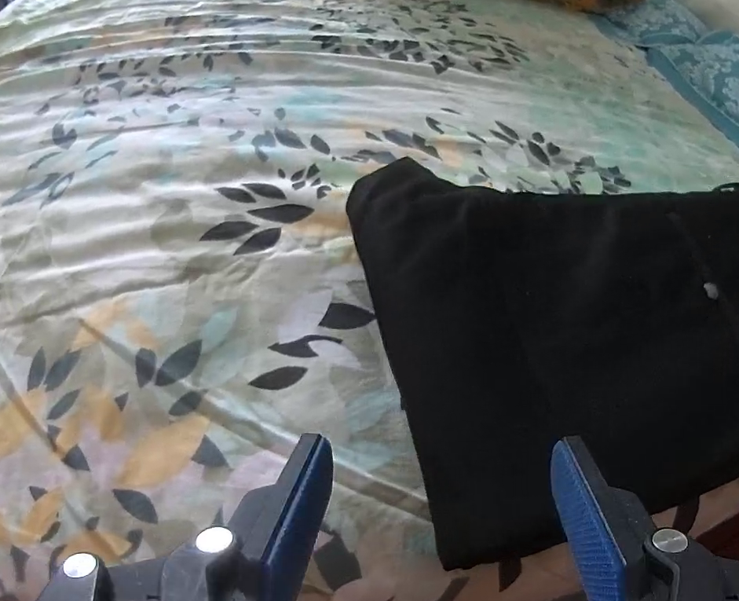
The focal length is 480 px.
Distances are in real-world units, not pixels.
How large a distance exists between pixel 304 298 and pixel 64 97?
414 millimetres

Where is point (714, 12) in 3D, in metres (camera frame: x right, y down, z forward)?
(0.960, -0.869, 0.961)

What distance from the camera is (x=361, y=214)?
0.319 meters

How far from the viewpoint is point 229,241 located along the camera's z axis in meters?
0.320

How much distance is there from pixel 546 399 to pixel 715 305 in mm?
139

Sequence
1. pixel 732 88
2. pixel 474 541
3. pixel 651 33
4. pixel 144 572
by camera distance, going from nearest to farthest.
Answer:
pixel 144 572 < pixel 474 541 < pixel 732 88 < pixel 651 33

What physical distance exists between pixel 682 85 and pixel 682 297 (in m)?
0.893

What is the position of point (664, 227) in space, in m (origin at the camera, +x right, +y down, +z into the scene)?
(0.195, -0.051, 0.279)

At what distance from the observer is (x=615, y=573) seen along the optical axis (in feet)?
0.206

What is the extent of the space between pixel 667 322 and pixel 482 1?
95.3cm

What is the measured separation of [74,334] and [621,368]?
0.312m

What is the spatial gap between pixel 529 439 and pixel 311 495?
14.4 centimetres

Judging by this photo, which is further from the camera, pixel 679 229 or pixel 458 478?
pixel 679 229

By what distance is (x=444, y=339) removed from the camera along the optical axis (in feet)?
0.802

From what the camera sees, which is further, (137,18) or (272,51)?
(137,18)

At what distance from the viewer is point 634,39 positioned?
96.4 centimetres

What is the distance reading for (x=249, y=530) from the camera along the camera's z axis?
8.1 cm

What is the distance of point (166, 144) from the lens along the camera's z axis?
0.390 m

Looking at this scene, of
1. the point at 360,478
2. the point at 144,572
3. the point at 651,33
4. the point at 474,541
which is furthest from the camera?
the point at 651,33

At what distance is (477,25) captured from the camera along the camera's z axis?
80.6cm

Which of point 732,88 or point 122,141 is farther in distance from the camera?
point 732,88

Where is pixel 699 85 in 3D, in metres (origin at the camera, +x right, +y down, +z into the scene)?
(0.706, -0.493, 0.812)

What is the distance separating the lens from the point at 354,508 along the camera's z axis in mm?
213
